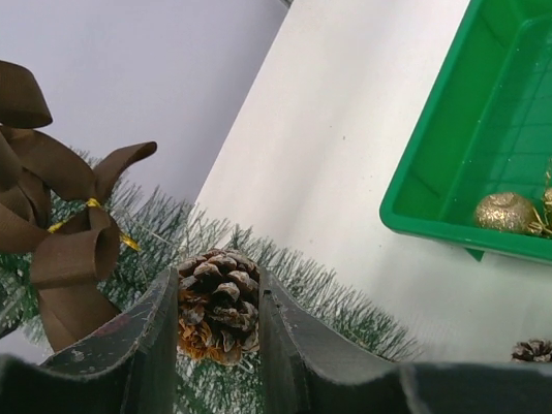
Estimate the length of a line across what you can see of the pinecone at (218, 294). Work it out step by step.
Real size ~ 4.0 cm
Endpoints: (218, 249), (218, 361)
Size in pixels = 361 - 249 = 112 px
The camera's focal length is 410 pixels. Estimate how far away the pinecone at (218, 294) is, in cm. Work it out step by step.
Depth = focal length * real size / size in pixels = 410 * 4.0 / 112 = 14.6 cm
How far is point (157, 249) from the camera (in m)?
0.201
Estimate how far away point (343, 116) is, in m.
0.500
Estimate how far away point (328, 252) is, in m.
0.426
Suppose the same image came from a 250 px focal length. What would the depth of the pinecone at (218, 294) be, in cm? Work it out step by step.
Depth = focal length * real size / size in pixels = 250 * 4.0 / 112 = 8.9 cm
